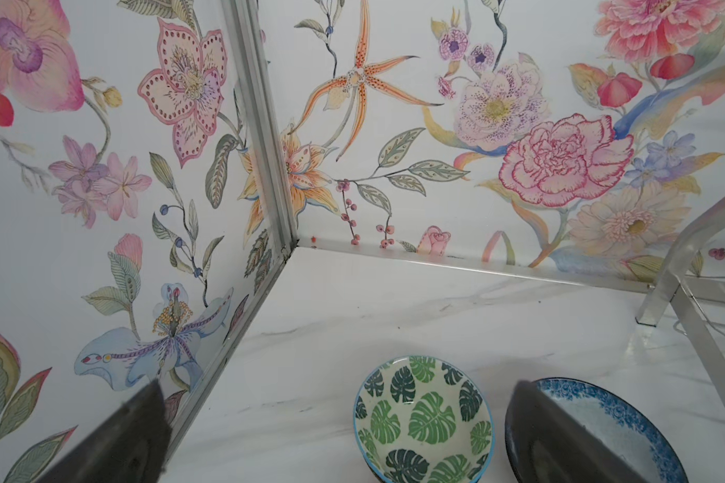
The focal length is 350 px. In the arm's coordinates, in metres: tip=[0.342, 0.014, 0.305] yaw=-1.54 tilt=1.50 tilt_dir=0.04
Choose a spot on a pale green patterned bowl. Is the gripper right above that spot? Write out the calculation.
Pale green patterned bowl: at (422, 410)
Where the gripper would land: below the image
Error right in the image ≈ 0.064 m
Error up in the image ≈ 0.150 m
Image right, in the arm's axes = (cos(yaw), sin(yaw)) = (cos(-1.54), sin(-1.54)) = (0.031, -1.000)
Image up, in the arm's axes = (-sin(yaw), cos(yaw)) = (1.000, 0.031)
Move = error right × image right + error up × image up = 0.064 × (0.031, -1.000) + 0.150 × (1.000, 0.031) = (0.152, -0.059) m
Target = tip + move = (0.342, 0.014) + (0.152, -0.059) = (0.494, -0.045) m
Length of the move = √(0.152² + (-0.059)²) = 0.163 m
Lined up (within 0.02 m)? 0.163 ≥ 0.02, so no
